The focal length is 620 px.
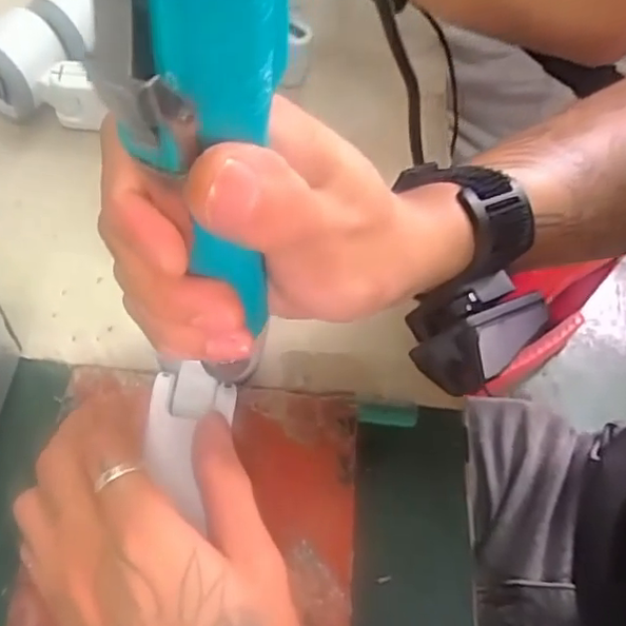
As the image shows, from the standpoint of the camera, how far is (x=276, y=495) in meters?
0.29

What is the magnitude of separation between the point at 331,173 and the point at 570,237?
163mm

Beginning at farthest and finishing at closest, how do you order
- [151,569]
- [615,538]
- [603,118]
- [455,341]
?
[615,538] > [603,118] > [455,341] > [151,569]

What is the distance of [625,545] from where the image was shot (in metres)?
0.45

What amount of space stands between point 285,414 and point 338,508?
0.05 meters

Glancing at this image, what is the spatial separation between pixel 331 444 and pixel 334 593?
6.7cm

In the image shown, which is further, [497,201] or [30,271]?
[30,271]

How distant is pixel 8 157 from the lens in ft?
1.35

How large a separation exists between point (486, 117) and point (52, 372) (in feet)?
1.57

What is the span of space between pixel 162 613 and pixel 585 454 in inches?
15.86

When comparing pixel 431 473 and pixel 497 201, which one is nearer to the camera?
pixel 497 201

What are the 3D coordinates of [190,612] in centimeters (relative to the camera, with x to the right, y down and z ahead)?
(-4.1, 9.8, 19.1)

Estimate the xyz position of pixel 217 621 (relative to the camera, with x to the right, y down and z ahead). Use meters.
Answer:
(-0.033, 0.101, 0.195)

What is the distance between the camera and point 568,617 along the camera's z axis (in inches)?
16.38

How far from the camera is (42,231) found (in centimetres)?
38.2

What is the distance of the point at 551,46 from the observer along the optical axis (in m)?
0.46

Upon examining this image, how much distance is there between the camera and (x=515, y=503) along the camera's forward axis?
48.8cm

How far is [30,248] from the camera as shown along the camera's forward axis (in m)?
0.38

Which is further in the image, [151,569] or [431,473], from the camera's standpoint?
[431,473]

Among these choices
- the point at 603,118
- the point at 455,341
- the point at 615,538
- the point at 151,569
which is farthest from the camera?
the point at 615,538

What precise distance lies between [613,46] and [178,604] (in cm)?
43.6

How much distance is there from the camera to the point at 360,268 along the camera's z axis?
21.0 centimetres

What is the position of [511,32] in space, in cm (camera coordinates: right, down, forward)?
(11.8, -18.0, 45.0)
